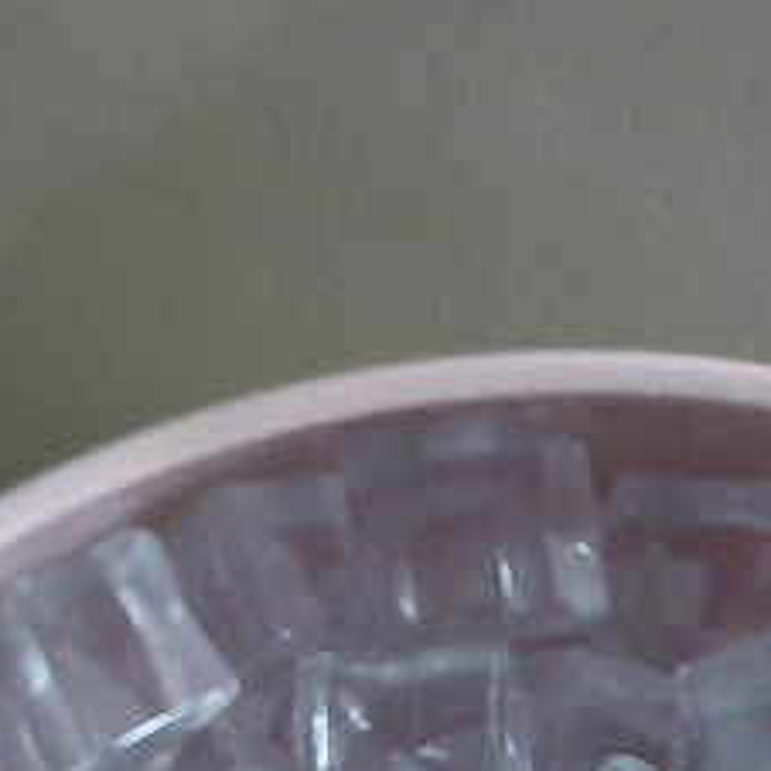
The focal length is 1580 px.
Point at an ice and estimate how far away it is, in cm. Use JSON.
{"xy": [475, 523], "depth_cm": 16.9}
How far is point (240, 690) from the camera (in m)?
0.173
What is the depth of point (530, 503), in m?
0.170
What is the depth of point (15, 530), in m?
0.130
